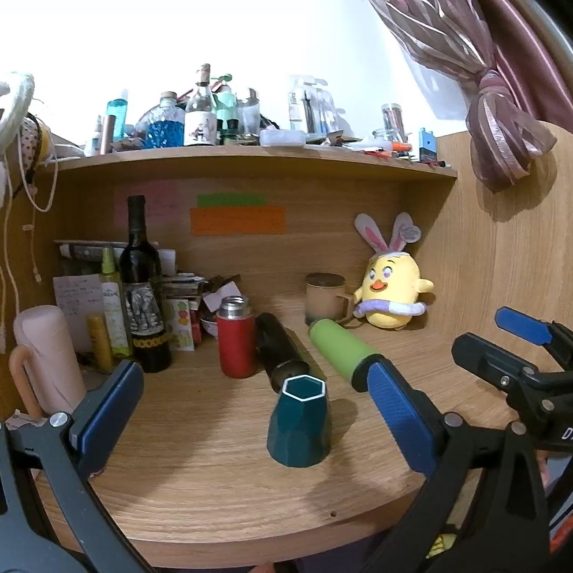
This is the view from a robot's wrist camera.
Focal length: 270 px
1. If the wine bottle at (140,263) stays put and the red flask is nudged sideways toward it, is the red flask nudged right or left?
left
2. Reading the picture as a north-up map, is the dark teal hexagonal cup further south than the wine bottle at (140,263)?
yes
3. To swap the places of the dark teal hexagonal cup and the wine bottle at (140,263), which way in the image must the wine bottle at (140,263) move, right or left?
right
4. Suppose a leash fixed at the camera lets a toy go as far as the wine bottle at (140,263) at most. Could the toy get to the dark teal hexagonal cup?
yes
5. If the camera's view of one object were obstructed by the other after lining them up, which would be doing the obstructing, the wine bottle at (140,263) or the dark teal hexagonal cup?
the dark teal hexagonal cup
